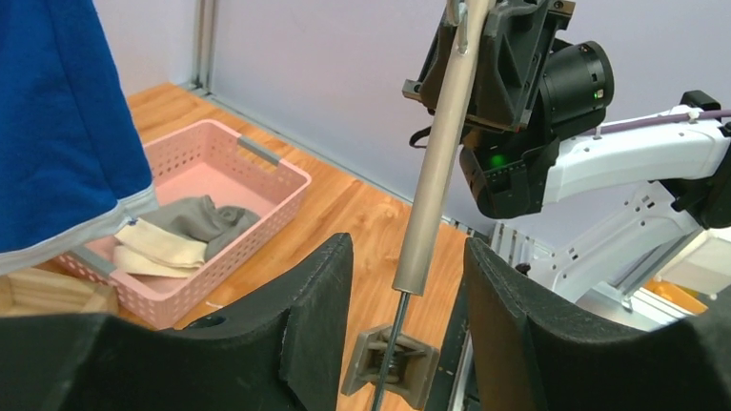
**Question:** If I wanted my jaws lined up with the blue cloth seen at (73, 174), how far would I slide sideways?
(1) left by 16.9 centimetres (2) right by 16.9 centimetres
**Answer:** (1)

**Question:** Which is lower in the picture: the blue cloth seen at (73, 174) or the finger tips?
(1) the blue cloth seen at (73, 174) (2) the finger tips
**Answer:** (2)

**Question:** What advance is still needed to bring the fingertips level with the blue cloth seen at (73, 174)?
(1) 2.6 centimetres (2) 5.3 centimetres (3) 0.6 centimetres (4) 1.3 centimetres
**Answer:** (2)

